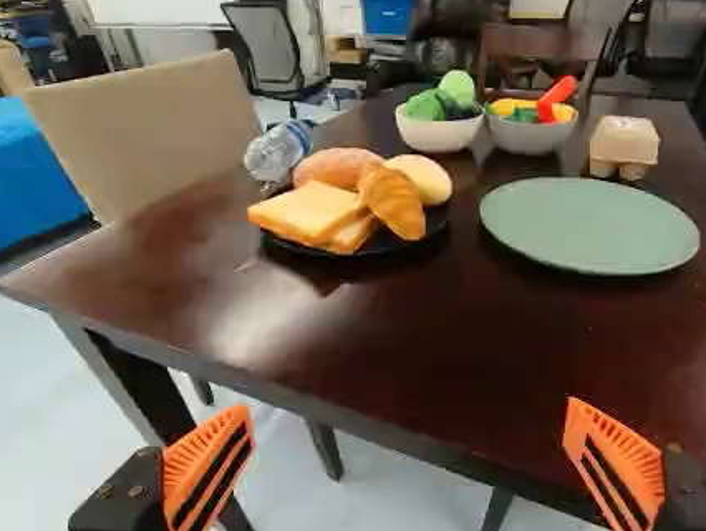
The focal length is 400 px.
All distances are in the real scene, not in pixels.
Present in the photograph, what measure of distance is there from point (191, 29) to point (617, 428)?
5.452 metres

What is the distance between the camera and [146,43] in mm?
5086

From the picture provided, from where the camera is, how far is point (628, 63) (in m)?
2.836

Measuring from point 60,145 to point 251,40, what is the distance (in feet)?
7.081

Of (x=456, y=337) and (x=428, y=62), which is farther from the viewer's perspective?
(x=428, y=62)

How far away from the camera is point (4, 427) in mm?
1190

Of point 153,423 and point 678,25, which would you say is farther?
point 678,25

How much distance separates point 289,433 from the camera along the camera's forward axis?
1.051m

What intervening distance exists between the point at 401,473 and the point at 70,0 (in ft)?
21.400

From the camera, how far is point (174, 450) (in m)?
0.144

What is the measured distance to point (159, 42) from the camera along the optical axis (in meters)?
4.997

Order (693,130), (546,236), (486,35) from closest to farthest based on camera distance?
(546,236) → (693,130) → (486,35)

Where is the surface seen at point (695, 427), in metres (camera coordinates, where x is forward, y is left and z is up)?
(0.234, -0.240, -0.112)

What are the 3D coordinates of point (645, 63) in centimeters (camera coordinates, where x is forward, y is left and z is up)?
(277.6, -211.5, 146.0)

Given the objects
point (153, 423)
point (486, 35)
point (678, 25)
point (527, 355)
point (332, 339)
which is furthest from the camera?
point (678, 25)

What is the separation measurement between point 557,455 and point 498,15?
3.330m

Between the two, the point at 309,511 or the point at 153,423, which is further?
the point at 309,511

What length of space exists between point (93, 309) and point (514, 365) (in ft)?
1.317

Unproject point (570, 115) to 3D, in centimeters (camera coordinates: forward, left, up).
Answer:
(70.8, -39.7, 27.2)

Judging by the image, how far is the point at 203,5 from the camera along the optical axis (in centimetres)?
408.1

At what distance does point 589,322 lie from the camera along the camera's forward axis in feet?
1.100

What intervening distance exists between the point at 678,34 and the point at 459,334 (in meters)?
3.539

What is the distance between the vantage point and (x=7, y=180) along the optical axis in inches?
68.92
